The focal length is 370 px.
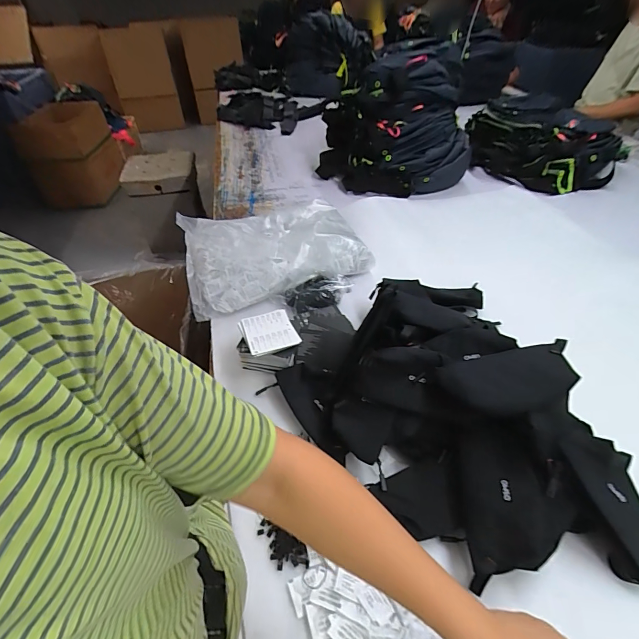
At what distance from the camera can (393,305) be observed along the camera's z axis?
26.19 inches

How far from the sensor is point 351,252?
93.7cm

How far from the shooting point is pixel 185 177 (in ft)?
7.061

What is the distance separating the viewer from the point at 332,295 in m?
0.826

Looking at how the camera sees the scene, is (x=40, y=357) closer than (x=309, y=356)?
Yes

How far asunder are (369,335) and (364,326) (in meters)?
0.022

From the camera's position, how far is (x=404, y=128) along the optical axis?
1337 millimetres

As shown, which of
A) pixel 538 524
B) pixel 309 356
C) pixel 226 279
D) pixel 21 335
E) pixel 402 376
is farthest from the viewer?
pixel 226 279

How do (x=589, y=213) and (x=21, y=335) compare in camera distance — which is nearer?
(x=21, y=335)

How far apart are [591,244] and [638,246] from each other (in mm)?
115

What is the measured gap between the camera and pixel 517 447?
504 mm

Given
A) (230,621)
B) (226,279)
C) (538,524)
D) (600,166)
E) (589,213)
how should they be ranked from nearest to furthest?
(230,621) → (538,524) → (226,279) → (589,213) → (600,166)

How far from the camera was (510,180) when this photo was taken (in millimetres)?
1456

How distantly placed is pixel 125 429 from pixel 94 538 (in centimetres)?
5.6

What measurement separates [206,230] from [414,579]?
0.905 metres

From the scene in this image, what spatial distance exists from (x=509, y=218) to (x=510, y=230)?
2.62 inches

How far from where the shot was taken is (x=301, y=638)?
17.26 inches

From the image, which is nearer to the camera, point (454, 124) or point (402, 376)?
point (402, 376)

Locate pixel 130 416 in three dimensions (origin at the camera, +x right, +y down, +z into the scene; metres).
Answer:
(-0.110, 0.057, 0.214)

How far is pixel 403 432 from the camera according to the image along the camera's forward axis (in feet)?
1.870

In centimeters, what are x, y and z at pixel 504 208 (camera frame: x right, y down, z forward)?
(64.6, -38.9, 128.2)

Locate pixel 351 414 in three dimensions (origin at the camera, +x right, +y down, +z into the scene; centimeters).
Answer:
(5.0, 15.0, 58.0)

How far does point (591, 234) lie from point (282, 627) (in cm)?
133.5
